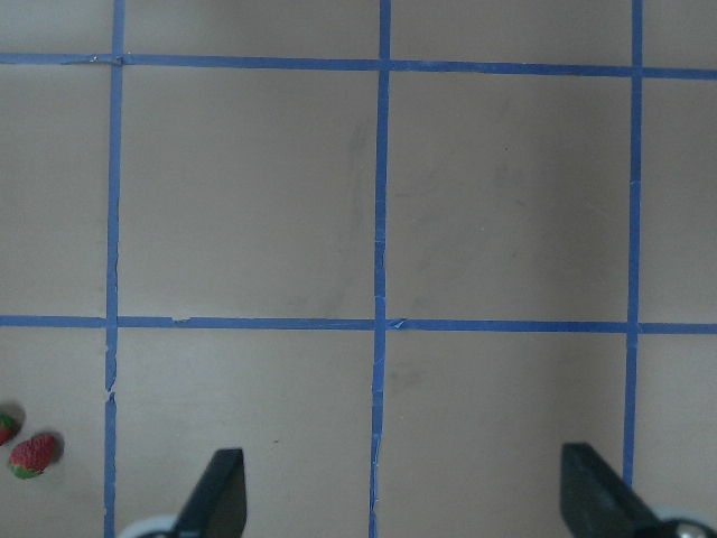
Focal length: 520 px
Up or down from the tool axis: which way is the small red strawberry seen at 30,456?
down

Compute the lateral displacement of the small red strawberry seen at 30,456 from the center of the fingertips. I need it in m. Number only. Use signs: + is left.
0.300

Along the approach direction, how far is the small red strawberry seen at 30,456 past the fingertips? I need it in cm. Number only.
27.2

